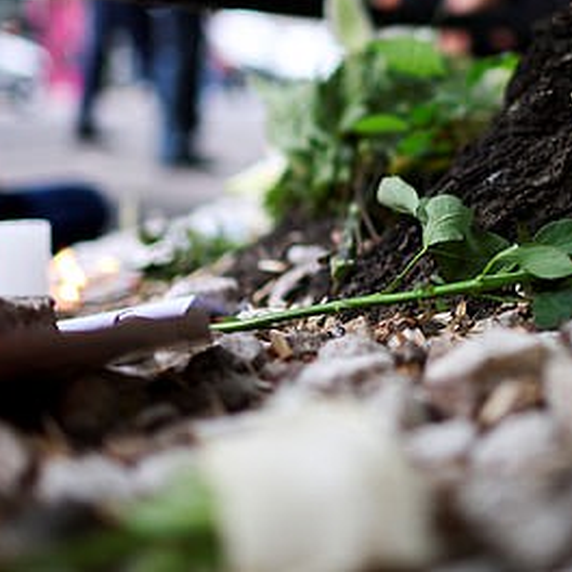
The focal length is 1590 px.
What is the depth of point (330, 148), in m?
1.548
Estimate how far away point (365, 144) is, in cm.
150.5
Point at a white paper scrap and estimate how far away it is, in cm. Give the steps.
Position in the image: (131, 313)
Endpoints: (59, 328), (196, 300)
Apparent span = √((196 − 59)² + (328 − 300)²) = 140 px
Physical span ≈ 8.8 cm
Depth = focal length × physical span ÷ apparent span = 1590 × 8.8 ÷ 140 = 99.9 cm
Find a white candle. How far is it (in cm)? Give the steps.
Position in the image: (18, 258)
Endpoints: (16, 222), (18, 295)
Apparent span = √((18 − 16)² + (295 − 222)²) = 73 px
Physical span ≈ 6.4 cm
Depth = focal length × physical span ÷ apparent span = 1590 × 6.4 ÷ 73 = 139.4 cm
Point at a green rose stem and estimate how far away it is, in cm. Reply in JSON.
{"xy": [421, 295], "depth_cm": 103.4}
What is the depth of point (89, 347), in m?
0.903
